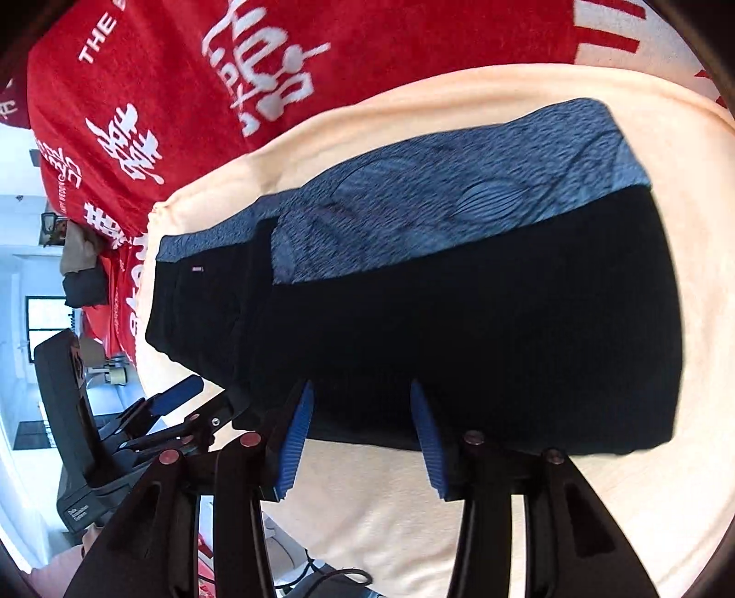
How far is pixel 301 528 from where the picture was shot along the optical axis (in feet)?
0.73

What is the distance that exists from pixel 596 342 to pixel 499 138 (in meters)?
0.10

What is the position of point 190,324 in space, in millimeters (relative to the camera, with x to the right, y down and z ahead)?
(-215, 15, 312)

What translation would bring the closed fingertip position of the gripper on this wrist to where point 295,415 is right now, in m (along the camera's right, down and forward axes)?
(-0.024, 0.000, -0.035)

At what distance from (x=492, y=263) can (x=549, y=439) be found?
0.08 m

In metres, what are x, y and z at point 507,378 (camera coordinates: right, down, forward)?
(0.059, 0.026, 0.099)

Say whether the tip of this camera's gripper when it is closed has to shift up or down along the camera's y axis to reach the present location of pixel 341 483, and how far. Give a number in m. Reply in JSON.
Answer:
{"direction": "down", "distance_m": 0.091}

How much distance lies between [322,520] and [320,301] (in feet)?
0.62

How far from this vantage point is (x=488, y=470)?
0.06 m

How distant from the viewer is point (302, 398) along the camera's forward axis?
0.11 meters

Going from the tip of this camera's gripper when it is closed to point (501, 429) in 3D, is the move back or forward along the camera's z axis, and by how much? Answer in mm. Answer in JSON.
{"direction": "back", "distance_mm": 31}

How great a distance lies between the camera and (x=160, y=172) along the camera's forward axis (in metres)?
0.35

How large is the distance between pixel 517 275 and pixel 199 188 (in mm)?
468

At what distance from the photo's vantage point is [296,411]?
97 millimetres

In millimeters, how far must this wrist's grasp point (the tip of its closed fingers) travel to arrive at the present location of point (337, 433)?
36

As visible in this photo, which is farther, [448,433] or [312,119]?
[312,119]

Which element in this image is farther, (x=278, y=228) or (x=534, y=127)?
(x=278, y=228)

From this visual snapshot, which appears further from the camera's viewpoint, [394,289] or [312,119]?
[312,119]

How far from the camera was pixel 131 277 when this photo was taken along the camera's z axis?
2.065 ft

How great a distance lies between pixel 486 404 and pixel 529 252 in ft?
0.21

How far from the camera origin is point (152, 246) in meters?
0.50

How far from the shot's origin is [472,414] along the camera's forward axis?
104 millimetres

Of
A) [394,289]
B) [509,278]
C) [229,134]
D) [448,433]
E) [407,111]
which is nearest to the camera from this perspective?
[448,433]

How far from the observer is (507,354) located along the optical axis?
0.10m

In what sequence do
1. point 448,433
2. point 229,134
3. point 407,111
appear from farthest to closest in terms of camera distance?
point 229,134 > point 407,111 > point 448,433

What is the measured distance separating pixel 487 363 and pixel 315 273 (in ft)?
0.36

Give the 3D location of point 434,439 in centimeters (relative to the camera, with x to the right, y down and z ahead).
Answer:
(2.4, 4.1, 8.3)
